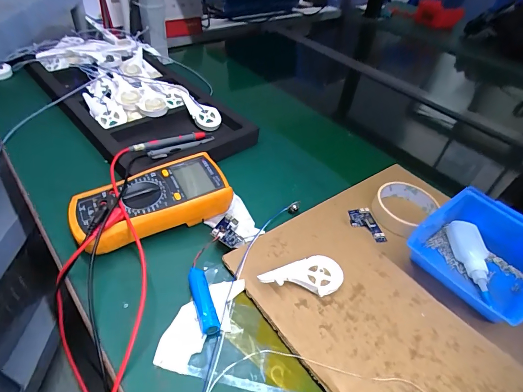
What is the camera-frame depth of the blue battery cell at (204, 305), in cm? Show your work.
Opposite edges: (193, 267), (212, 334)
True size parallel to the image plane: about 7.2 cm
Apparent size = sqrt((212 - 193)^2 + (334 - 267)^2) = 70 px
Focal length: about 320 px
Distance from the camera = focal length * true size / apparent size = 320 * 7.2 / 70 = 32.9 cm
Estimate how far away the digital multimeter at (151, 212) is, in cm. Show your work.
Opposite edges: (70, 231), (226, 179)
True size parallel to the image plane: about 20.7 cm
Apparent size = sqrt((226 - 70)^2 + (231 - 179)^2) = 164 px
Distance from the camera = focal length * true size / apparent size = 320 * 20.7 / 164 = 40.4 cm
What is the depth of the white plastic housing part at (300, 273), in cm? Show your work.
Opposite edges: (259, 274), (333, 292)
True size parallel to the image plane: about 8.3 cm
Apparent size = sqrt((333 - 259)^2 + (292 - 274)^2) = 76 px
Distance from the camera = focal length * true size / apparent size = 320 * 8.3 / 76 = 34.9 cm
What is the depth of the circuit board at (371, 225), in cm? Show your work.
Opposite edges: (356, 208), (377, 242)
True size parallel to the image plane: about 5.4 cm
Apparent size = sqrt((377 - 356)^2 + (242 - 208)^2) = 40 px
Distance from the camera = focal length * true size / apparent size = 320 * 5.4 / 40 = 43.2 cm
